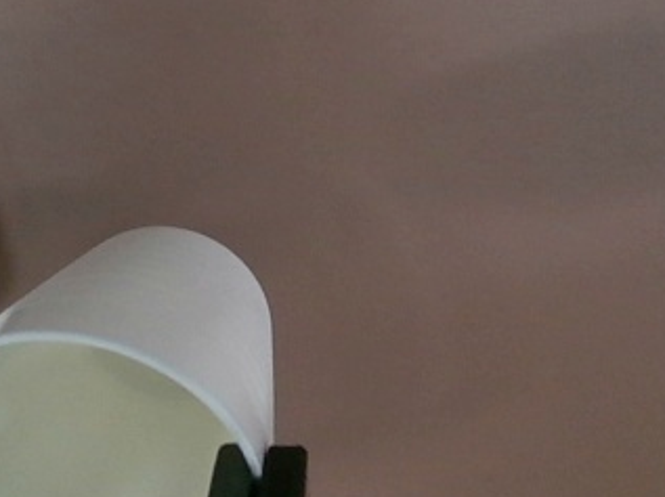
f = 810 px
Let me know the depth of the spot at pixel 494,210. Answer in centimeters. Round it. 37 cm, roughly.
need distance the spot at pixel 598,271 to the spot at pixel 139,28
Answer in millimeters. Somewhere around 233 mm.
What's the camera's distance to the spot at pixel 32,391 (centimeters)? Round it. 20 cm or so.
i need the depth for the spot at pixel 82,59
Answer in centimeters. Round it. 34 cm, roughly.
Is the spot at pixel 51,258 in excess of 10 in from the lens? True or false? true
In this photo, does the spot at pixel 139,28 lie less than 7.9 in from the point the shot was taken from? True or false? false
